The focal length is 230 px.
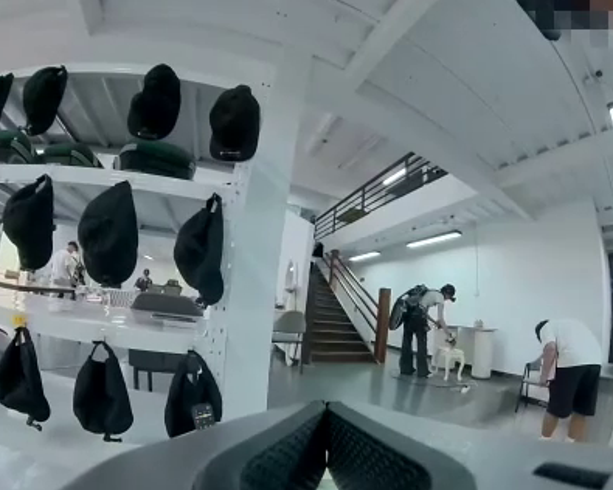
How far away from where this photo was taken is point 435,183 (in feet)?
9.970

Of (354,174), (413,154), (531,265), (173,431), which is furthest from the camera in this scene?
(354,174)

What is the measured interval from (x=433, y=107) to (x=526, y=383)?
337.0 cm

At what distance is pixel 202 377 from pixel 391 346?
4332 millimetres

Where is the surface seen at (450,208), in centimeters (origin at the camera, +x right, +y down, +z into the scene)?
(195.4, -55.8, 292.0)

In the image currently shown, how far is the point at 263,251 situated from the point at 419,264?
13.418 ft

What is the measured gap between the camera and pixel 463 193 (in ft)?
8.515

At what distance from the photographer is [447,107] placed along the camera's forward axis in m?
1.708

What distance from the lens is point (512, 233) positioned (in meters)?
2.893

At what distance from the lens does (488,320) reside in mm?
2917

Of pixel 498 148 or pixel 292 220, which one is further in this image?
pixel 292 220

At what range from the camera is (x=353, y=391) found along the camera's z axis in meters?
2.039

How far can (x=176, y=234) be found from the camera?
1090 mm

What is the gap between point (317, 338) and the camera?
3.401 meters

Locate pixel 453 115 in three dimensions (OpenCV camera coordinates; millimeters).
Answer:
(1250, -1185, 1767)

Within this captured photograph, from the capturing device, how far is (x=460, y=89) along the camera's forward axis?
1500 millimetres

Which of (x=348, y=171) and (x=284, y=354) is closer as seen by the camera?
(x=284, y=354)

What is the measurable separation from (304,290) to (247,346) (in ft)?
6.978

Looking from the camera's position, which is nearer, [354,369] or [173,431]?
[173,431]

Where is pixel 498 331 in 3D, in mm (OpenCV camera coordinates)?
(2898, 1187, 2713)

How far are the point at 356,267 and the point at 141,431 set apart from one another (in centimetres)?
534.4

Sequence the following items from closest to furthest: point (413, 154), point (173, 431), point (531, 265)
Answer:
point (173, 431) → point (531, 265) → point (413, 154)

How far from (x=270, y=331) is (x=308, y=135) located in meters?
5.093
